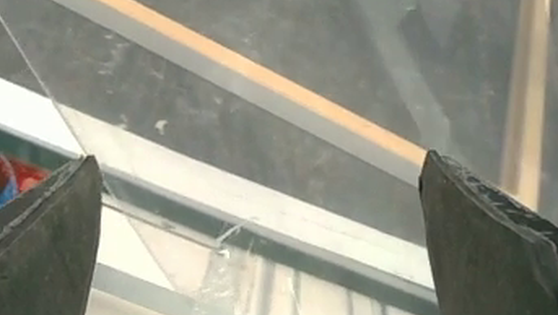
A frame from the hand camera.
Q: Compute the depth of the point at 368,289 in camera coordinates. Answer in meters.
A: 0.415 meters
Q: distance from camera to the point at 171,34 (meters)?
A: 0.457 meters
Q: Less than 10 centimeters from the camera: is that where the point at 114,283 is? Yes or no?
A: no
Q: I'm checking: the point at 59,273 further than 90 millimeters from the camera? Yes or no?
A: yes
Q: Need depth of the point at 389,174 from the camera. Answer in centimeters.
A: 48.0 centimeters
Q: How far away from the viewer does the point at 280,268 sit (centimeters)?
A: 39.9 centimeters
